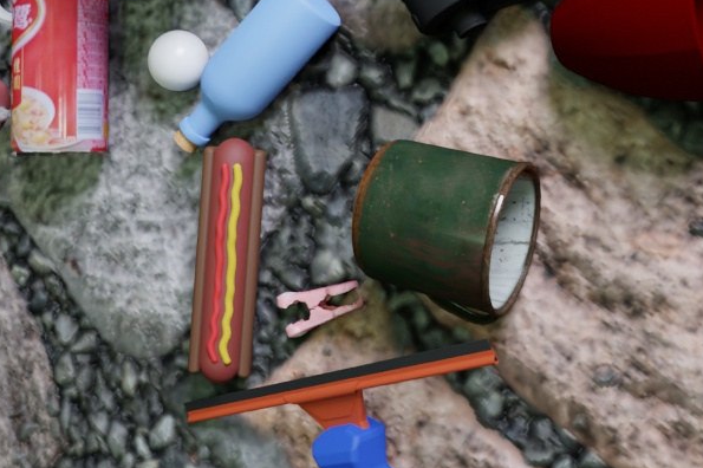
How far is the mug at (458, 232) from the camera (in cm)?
60.8
